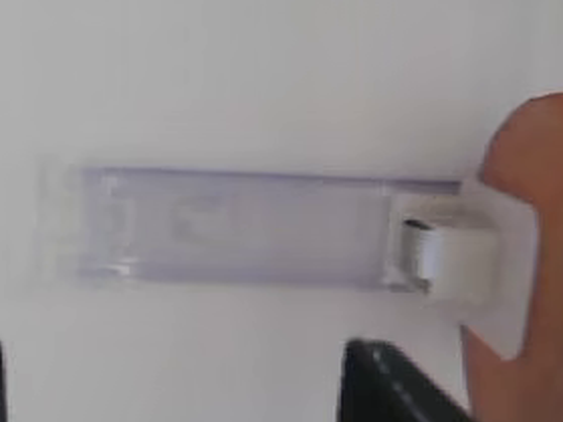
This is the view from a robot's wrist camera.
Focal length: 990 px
Q1. Please compute the straight-line distance between the spot at pixel (75, 356) and the spot at pixel (354, 29).
(A) 362 mm
(B) 76 mm
(C) 127 mm
(D) 215 mm
A1. (C) 127 mm

Q2. How far into the scene is the spot at pixel (31, 150), counting from the camera?
(A) 102 mm
(B) 281 mm
(C) 169 mm
A2. (B) 281 mm

Q3. Along the viewing direction, how far away is the spot at pixel (553, 53)?
(A) 159 mm
(B) 298 mm
A3. (B) 298 mm

Q4. How far from the spot at pixel (45, 208) is the spot at pixel (186, 31)?
(A) 115 mm
(B) 66 mm
(C) 39 mm
A4. (B) 66 mm

Q5. Depth estimate for the spot at pixel (354, 29), please.
(A) 435 mm
(B) 288 mm
A5. (B) 288 mm

Q6. Estimate depth: the spot at pixel (186, 31).
(A) 189 mm
(B) 128 mm
(C) 281 mm
A6. (C) 281 mm

Q7. I want to know how far the spot at pixel (331, 245) is from the camera.
(A) 121 mm
(B) 299 mm
(C) 191 mm
(D) 470 mm
A7. (B) 299 mm

